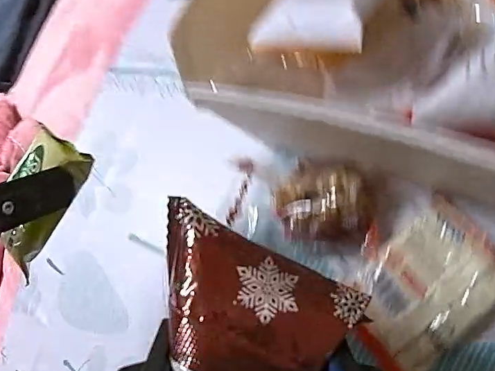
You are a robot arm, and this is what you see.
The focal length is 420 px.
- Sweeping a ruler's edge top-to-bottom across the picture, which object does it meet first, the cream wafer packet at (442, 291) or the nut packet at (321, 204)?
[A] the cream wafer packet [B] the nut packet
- [B] the nut packet
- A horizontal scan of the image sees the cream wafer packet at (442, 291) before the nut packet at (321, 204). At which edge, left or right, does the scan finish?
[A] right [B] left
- [B] left
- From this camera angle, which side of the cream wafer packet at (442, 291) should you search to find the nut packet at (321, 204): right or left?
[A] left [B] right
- [A] left
